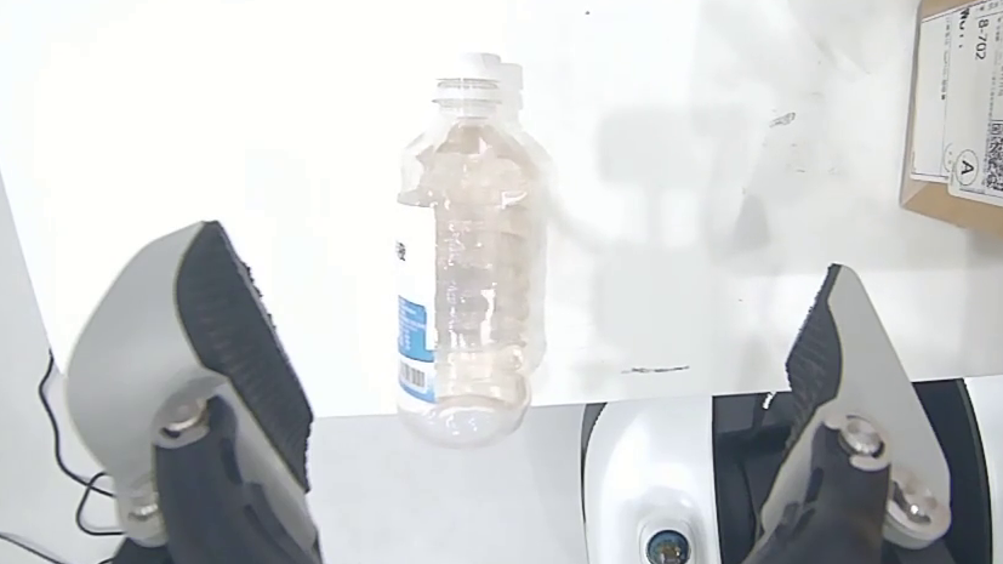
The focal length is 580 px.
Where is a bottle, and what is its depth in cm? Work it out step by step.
Pixel: (472, 189)
Endpoints: (465, 445), (473, 55)
Size in pixels = √((473 - 465)² + (445 - 55)²) = 390 px
Actual size ≈ 19.0 cm
Depth = focal length × actual size / size in pixels = 580 × 19.0 / 390 = 28.3 cm
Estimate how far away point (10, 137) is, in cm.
32.2
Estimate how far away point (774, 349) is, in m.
0.311
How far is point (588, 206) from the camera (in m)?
0.302
